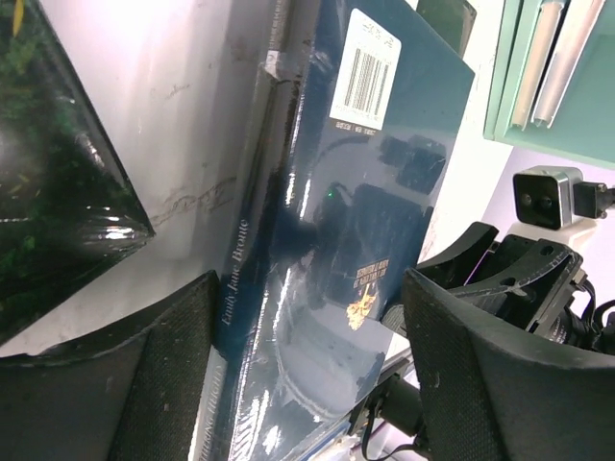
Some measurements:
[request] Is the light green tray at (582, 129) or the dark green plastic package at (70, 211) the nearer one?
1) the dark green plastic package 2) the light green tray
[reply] 1)
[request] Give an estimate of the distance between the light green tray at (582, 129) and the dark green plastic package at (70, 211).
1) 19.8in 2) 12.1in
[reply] 1)
